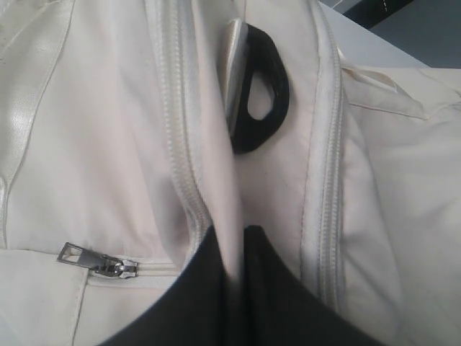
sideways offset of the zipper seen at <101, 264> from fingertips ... left: 71 millimeters
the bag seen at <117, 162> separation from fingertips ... 130 millimeters
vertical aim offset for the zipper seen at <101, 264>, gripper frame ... down: 51 millimeters
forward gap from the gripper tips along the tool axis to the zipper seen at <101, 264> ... 60 millimeters
